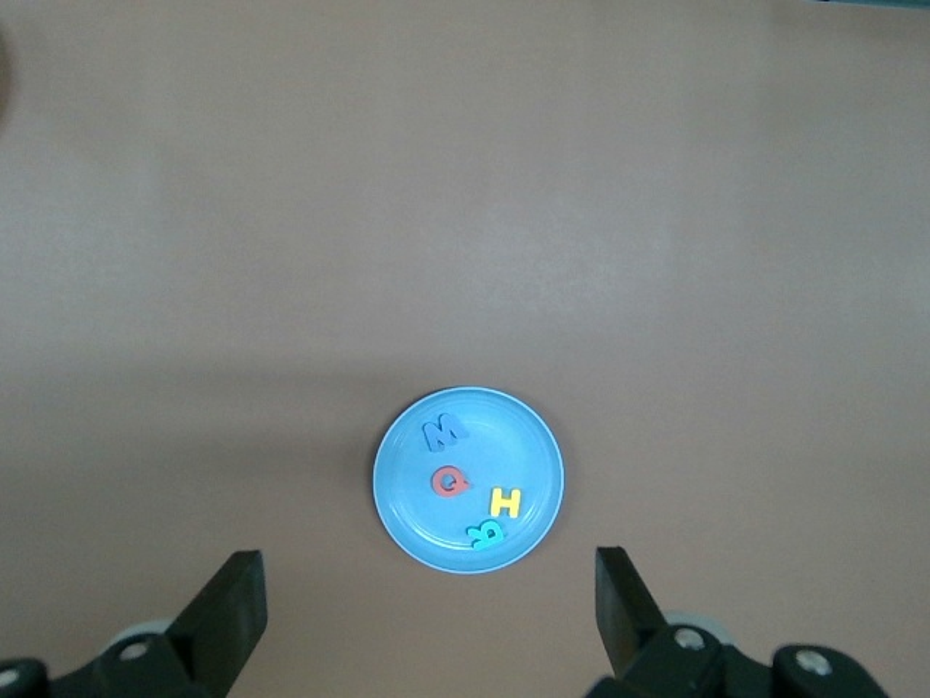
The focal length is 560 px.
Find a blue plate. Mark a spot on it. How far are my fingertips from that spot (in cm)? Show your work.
Where the fingertips would meet: pixel (431, 556), depth ≈ 16.4 cm
Blue plate: pixel (470, 473), depth ≈ 59.8 cm
Ahead = object depth − fingertip depth = 59.8 − 16.4 = 43.4 cm
Right of the fingertips ≈ 1.3 cm
Down from the fingertips ≈ 7.0 cm
Total distance = √(ahead² + right² + down²) = √(43.4² + 1.3² + 7.0²) = 44.0 cm
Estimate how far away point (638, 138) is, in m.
0.586
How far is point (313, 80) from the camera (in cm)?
56.9
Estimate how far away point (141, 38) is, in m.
0.560
